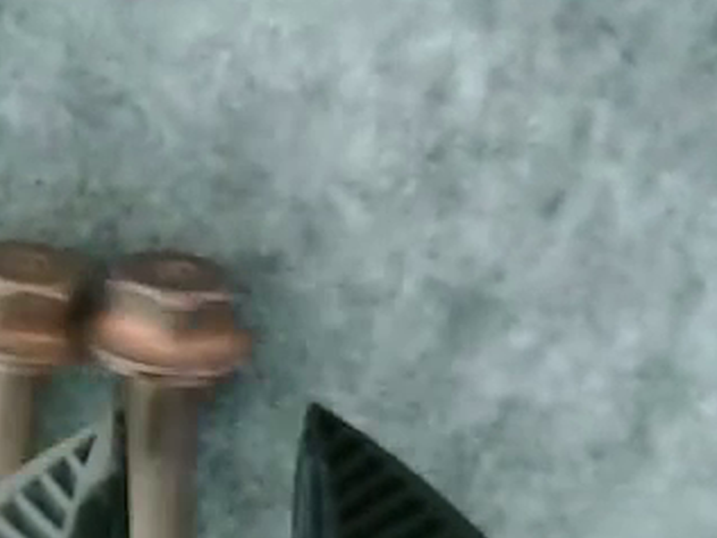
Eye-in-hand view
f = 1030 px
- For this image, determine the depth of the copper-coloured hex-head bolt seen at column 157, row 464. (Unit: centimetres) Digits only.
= 13.3
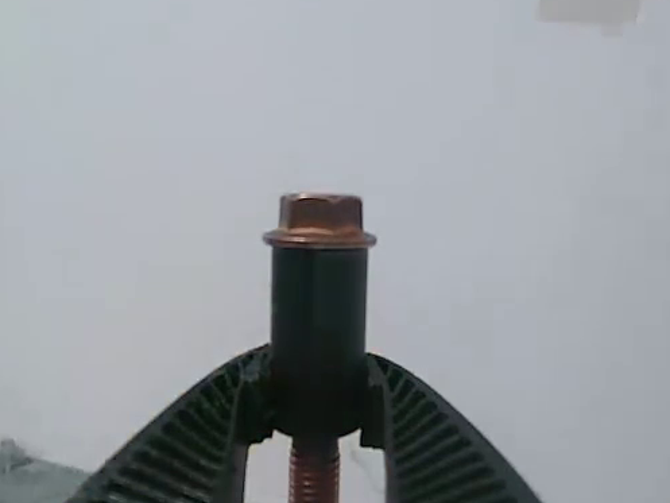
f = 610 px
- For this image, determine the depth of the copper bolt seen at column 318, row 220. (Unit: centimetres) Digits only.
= 11.2
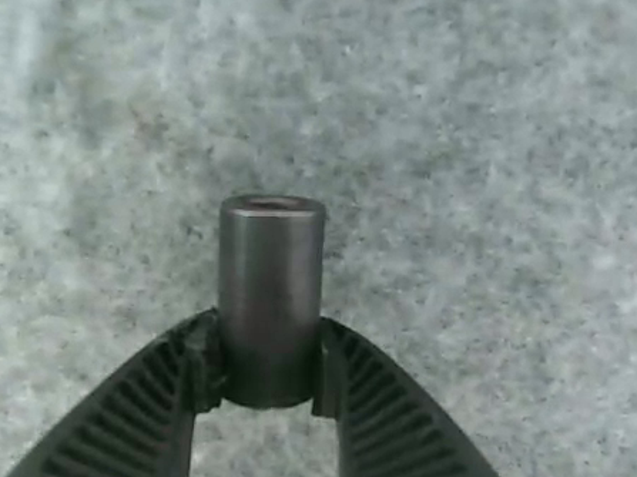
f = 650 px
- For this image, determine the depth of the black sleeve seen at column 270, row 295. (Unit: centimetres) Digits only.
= 11.1
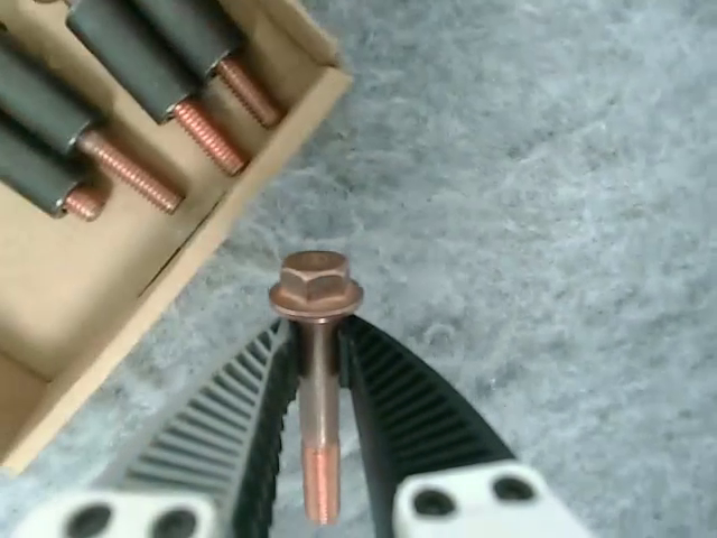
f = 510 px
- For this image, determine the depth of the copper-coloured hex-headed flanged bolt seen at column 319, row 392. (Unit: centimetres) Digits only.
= 12.5
